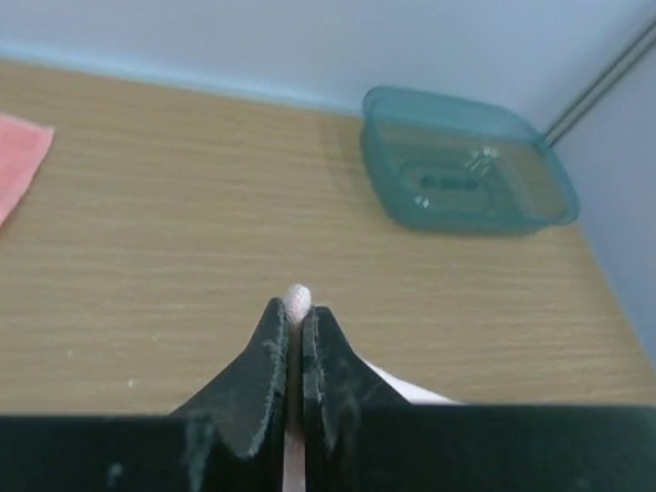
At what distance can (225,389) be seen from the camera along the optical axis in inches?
3.41

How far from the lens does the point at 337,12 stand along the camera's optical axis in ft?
2.69

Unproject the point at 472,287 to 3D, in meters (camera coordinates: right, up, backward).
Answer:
(0.202, -0.058, -0.848)

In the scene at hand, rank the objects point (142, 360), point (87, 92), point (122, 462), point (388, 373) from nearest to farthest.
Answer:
point (122, 462), point (142, 360), point (388, 373), point (87, 92)

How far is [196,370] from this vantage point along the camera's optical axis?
608mm

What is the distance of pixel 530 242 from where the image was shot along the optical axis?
37.90 inches

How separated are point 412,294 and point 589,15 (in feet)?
1.78

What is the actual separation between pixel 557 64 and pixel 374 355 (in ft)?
2.08

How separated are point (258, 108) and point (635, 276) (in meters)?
0.67

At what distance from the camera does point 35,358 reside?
21.60 inches

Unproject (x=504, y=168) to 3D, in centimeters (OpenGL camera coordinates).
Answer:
(29.9, 13.2, -102.1)

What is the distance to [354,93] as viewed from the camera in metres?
0.96

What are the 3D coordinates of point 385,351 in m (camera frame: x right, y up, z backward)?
(0.068, -0.126, -0.722)

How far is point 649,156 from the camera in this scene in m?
0.98

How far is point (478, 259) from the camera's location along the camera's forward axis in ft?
2.90

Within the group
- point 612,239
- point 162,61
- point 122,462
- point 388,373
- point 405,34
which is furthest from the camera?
point 612,239

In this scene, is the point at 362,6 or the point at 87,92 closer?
the point at 87,92

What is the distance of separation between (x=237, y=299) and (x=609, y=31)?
763mm

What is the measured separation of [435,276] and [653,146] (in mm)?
460

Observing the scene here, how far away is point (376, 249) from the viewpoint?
2.659ft

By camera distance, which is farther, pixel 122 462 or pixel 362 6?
pixel 362 6

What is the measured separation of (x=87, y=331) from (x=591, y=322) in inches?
28.17

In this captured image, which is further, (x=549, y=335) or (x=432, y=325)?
(x=549, y=335)
